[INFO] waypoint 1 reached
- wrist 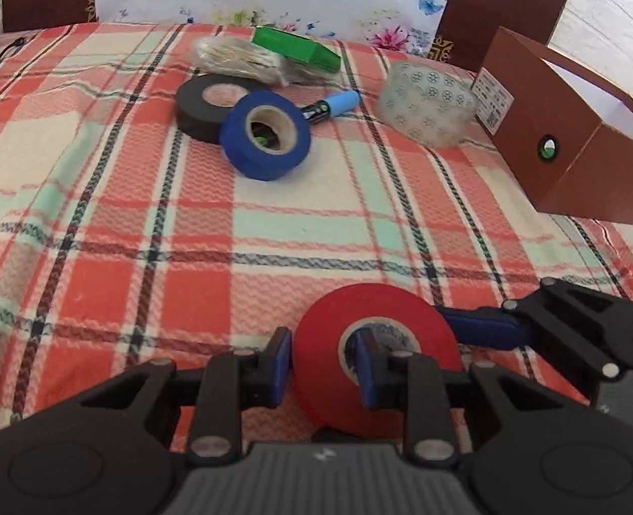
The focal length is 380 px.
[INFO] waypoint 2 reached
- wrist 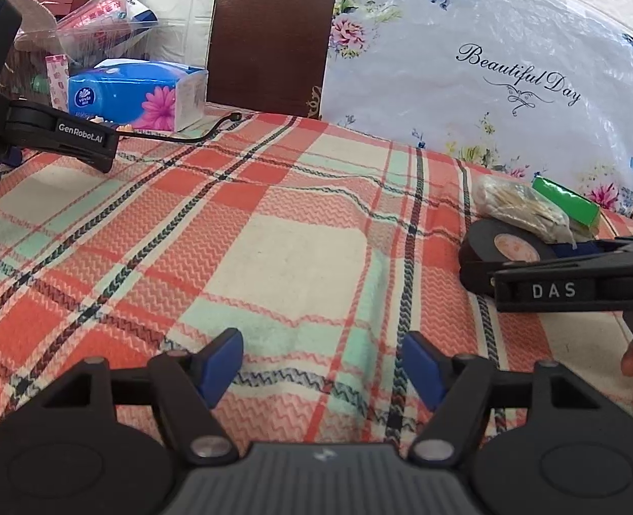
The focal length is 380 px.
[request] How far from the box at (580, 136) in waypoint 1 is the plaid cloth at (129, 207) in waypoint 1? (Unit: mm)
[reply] 327 mm
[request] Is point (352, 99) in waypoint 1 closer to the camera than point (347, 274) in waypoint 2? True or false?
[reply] False
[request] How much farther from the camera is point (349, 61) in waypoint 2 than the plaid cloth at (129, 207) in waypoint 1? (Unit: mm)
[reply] 221 mm
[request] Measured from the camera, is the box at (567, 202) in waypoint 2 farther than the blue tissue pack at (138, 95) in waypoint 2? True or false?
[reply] False
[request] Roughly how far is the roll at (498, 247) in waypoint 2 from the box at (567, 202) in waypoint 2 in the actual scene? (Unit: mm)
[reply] 85 mm
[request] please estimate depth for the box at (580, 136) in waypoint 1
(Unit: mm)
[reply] 237 mm
